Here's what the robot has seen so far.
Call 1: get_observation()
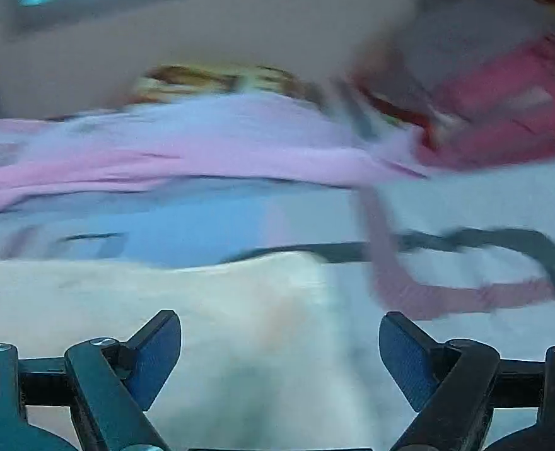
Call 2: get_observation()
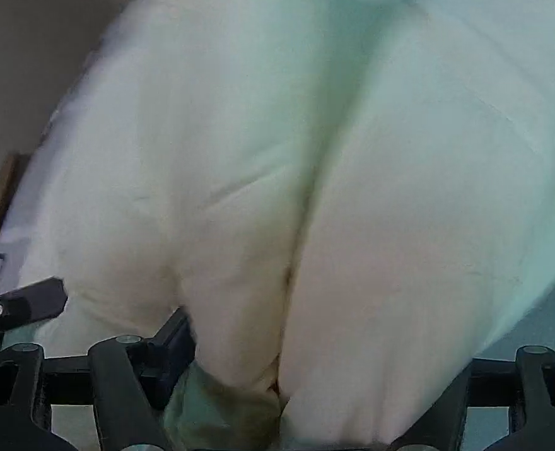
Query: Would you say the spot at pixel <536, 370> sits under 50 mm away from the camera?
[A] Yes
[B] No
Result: B
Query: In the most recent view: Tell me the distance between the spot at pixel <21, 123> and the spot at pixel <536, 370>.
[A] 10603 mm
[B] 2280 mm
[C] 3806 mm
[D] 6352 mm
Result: B
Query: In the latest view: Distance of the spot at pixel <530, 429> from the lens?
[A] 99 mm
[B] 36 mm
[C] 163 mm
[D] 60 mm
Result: D
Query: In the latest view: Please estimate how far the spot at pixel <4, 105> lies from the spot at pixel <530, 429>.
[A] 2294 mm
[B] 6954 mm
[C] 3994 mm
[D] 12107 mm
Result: A
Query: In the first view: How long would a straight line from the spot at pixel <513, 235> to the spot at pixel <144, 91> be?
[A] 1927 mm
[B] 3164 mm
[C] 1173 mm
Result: C
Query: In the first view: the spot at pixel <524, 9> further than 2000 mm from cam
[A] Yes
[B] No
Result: B
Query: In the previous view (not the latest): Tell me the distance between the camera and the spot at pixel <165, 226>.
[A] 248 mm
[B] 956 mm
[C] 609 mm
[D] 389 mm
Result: D
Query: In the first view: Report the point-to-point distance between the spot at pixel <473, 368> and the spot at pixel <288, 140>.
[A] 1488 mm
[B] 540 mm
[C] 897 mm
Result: B
